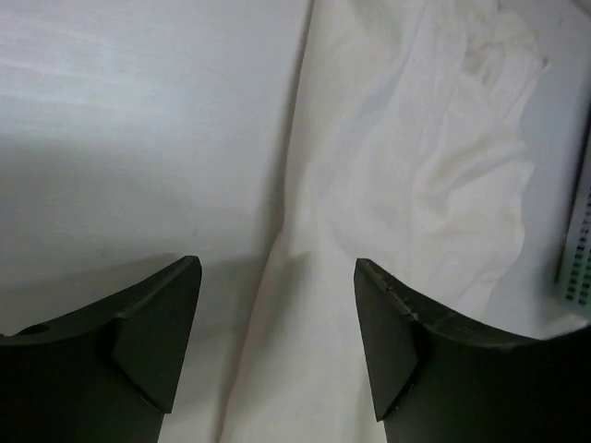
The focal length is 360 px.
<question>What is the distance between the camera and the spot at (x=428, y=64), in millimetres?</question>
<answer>223 mm</answer>
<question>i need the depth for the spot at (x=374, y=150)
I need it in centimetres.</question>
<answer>20.9 cm</answer>
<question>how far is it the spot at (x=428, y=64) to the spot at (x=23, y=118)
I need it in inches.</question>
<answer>8.4 in</answer>
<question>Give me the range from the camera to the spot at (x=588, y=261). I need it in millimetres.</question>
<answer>417 mm</answer>
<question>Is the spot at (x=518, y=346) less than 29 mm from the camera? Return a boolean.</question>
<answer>False</answer>
